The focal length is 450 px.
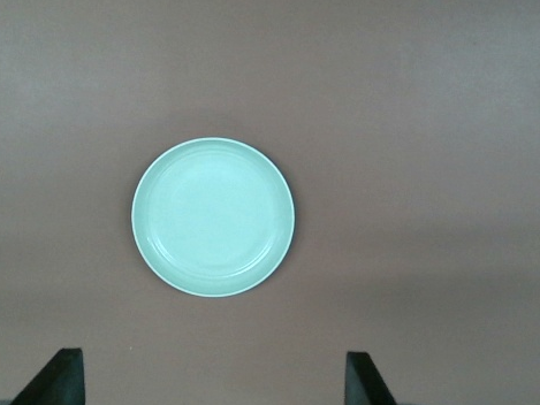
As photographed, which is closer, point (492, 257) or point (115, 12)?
point (115, 12)

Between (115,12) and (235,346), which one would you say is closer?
(115,12)

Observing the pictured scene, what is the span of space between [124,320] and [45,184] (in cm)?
20.4

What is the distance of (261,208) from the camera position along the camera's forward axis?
0.560 m

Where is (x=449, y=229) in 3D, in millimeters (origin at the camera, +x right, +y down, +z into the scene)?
(230, 35, 582)

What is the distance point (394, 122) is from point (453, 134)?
76 mm

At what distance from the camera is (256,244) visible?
1.858 ft

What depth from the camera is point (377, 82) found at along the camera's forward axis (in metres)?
0.550

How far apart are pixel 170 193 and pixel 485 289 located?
0.426 meters

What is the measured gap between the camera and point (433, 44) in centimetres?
54.7

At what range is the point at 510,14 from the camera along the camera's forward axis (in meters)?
0.546

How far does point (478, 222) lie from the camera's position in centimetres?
58.3

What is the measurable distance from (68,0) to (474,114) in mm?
515

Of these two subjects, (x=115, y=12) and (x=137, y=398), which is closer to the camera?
(x=115, y=12)

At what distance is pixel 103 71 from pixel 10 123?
13.4 cm

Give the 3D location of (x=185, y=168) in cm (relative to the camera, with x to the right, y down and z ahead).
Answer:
(-10.4, -4.2, 54.8)

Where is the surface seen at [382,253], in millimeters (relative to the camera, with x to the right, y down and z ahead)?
(145, 66, 583)

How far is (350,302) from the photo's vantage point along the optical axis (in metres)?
0.590

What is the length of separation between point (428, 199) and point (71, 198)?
45.4 centimetres

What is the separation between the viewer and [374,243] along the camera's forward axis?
0.580m

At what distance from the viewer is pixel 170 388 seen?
59.7cm
